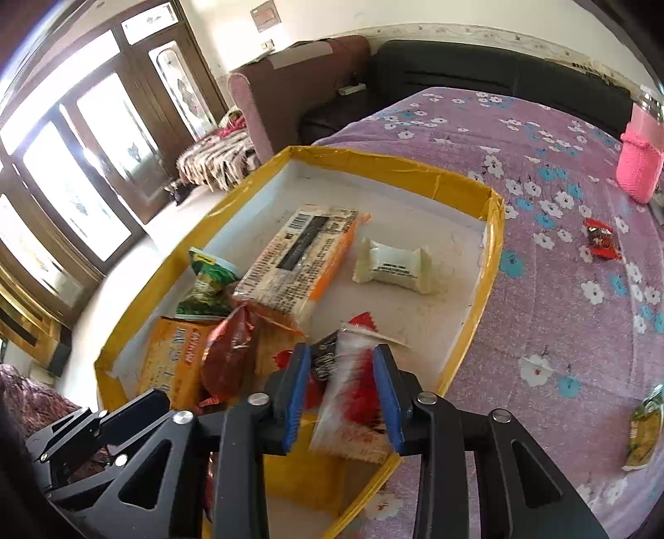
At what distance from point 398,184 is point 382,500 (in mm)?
241

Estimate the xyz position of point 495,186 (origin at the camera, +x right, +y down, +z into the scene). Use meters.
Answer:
(0.165, -0.103, 0.218)

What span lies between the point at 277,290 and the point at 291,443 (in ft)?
0.352

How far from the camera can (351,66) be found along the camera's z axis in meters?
1.114

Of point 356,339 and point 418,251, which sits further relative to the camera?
point 418,251

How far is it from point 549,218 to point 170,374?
1.169 ft

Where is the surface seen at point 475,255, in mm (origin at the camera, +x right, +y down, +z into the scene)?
(105, -23, 176)

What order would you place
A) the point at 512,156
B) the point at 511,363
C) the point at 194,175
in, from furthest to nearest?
the point at 194,175, the point at 512,156, the point at 511,363

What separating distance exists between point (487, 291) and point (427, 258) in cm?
5.7

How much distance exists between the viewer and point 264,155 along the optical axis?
4.000 ft

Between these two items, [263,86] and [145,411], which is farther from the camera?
[263,86]

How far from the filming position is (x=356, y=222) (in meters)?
0.195

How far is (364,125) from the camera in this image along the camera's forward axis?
338 millimetres

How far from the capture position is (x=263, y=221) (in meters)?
0.247

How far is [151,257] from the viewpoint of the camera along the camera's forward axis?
182.3 centimetres

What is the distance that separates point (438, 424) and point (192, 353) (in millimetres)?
165

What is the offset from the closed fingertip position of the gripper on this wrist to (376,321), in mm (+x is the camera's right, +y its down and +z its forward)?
(24, -13, 37)

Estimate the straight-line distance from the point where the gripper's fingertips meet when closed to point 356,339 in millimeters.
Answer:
13

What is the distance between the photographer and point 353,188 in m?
0.240

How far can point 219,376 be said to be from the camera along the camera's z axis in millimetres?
134

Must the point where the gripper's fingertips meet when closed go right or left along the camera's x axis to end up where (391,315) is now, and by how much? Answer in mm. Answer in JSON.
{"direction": "right", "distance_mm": 34}

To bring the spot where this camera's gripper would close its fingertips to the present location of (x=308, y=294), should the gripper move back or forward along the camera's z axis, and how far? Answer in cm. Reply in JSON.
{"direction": "forward", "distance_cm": 2.7}

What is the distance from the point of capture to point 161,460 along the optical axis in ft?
0.153

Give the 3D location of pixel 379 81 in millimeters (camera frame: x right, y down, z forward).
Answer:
(243, -1218, 1159)

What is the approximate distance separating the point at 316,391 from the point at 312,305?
5.3 centimetres

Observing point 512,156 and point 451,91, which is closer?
point 512,156

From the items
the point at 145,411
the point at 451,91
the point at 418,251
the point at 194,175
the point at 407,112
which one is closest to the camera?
the point at 145,411
